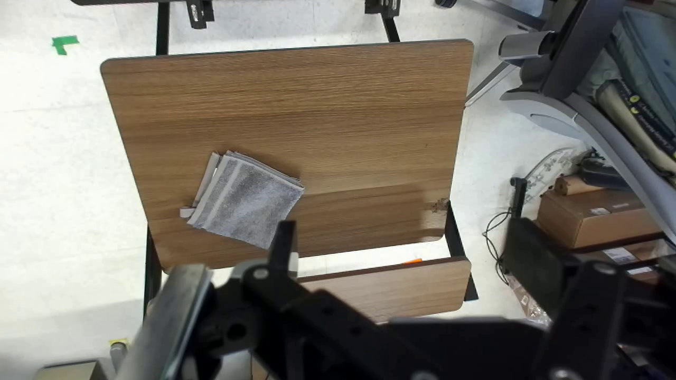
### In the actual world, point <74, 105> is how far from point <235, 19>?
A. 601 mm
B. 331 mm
A

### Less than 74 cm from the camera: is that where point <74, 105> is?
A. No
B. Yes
A

